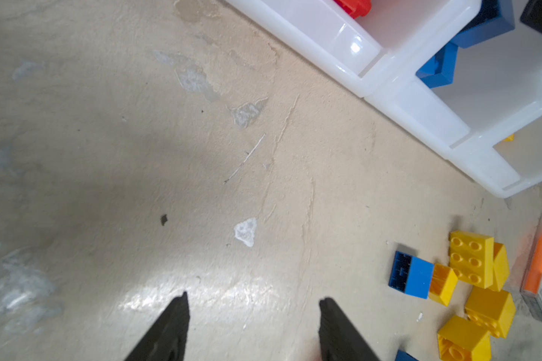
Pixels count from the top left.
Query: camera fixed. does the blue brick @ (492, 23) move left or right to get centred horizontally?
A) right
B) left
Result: B) left
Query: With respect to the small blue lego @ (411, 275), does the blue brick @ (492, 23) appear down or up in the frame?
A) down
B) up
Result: B) up
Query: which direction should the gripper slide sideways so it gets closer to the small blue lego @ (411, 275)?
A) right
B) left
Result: A) right
